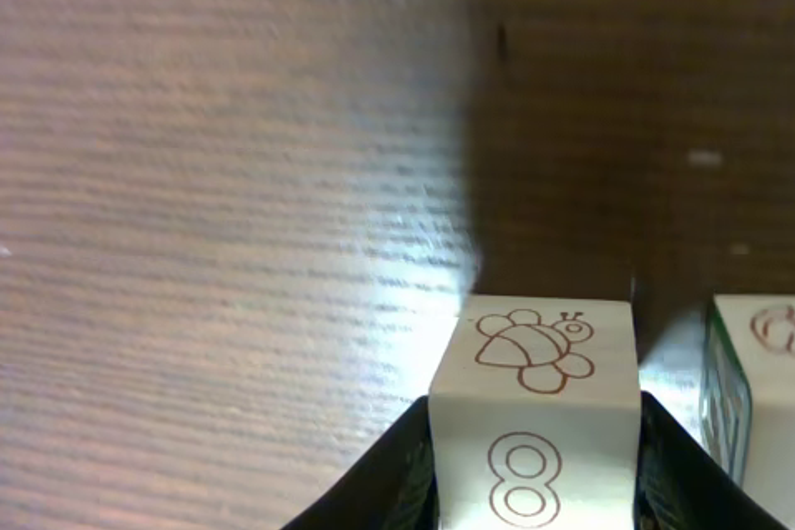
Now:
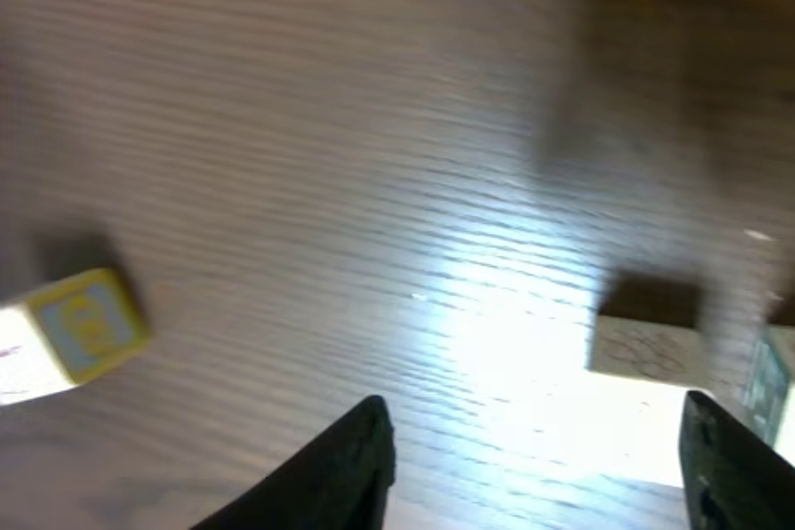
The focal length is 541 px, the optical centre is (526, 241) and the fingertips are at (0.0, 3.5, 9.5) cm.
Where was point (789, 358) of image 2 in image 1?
[745, 349]
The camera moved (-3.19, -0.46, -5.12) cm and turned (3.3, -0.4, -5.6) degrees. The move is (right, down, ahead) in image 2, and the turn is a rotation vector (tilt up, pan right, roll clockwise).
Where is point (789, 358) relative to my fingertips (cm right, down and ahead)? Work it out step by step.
Same point in image 1: (745, 349)
Lens distortion: small
With the camera's turn undone = (745, 349) rotated by (-3.3, 0.4, 5.6) degrees = (739, 404)
Shift in x = 739 - 789 = -50 px
Pixels from centre = 739 - 526 = 213 px
Depth = (focal length × move right - pixels from centre × move ahead) / shift = (541 × (-3.19) - 213 × (-5.12)) / (-50) = (-1725.79 - (-1090.56)) / (-50) = -635.23 / (-50) = 12.7 cm
Right of the camera = (x - centre x) × depth / focal length = (789 - 526) × 12.7 / 541 = 6.2 cm
Down from the camera = (y - centre y) × depth / focal length = (358 - 241) × 12.7 / 541 = 2.7 cm
Offset = (right, down, depth) - fingertips = (6.2, 2.7, 12.7) - (0.0, 3.5, 9.5) = (6.2, -0.8, 3.2) cm
Would closing now pinch that exact spot? no
